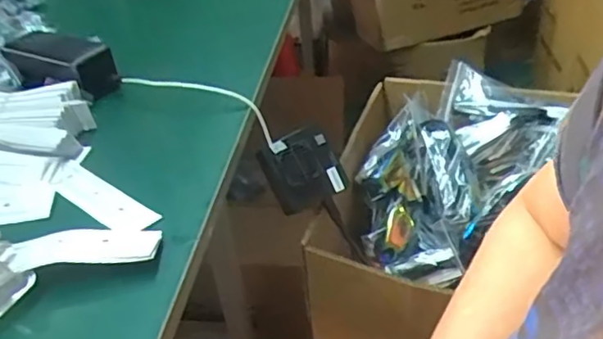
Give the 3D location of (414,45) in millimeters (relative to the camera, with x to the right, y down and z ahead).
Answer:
(402, -443, 2118)

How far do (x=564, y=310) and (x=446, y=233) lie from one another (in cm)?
50.9

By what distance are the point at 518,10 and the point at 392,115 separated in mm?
1699

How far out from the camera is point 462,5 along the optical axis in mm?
2138

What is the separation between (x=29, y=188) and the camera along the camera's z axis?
0.526 metres

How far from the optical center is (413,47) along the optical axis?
2123 millimetres

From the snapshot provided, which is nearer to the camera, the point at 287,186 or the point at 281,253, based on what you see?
the point at 287,186

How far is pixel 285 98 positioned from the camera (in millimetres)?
1544

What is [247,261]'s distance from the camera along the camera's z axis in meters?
1.143

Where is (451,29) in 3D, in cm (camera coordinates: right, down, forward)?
(54.4, -50.8, 215.7)

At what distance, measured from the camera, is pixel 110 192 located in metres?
0.514

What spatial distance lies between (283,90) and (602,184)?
130.8cm

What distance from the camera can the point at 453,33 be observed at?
216.5cm

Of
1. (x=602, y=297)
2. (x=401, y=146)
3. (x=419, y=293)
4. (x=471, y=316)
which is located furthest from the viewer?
(x=401, y=146)

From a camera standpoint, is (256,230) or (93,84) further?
(256,230)

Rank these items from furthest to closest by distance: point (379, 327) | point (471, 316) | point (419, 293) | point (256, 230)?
point (256, 230) → point (379, 327) → point (419, 293) → point (471, 316)

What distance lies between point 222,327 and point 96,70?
28.89 inches

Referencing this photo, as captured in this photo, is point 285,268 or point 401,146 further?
point 285,268

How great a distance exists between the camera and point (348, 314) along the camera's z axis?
0.622m

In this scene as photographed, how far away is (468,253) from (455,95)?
0.249 m

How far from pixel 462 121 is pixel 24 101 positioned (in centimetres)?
56.2

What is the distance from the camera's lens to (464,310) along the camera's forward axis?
0.387m

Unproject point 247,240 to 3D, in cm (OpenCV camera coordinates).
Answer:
(-10.1, 13.2, 110.2)
